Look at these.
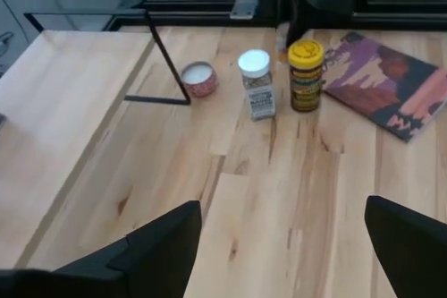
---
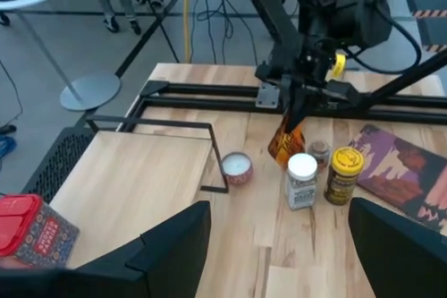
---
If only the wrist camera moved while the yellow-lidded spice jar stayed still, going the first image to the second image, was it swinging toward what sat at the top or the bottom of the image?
the top
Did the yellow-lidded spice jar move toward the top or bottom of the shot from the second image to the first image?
top
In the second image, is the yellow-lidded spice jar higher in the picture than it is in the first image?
no
